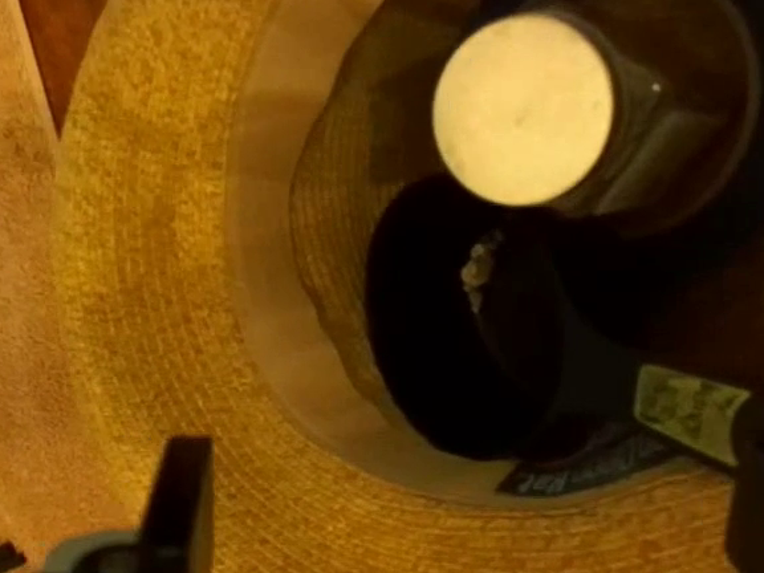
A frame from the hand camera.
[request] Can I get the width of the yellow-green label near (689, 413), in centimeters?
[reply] around 1.5 centimeters
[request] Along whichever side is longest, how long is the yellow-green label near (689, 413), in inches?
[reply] around 0.9 inches
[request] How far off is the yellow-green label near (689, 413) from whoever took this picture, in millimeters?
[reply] around 209 millimeters
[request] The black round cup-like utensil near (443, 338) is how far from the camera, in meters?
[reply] around 0.320 meters
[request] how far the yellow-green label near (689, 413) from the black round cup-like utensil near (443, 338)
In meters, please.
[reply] around 0.118 meters
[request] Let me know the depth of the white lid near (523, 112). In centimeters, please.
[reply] around 22.0 centimeters
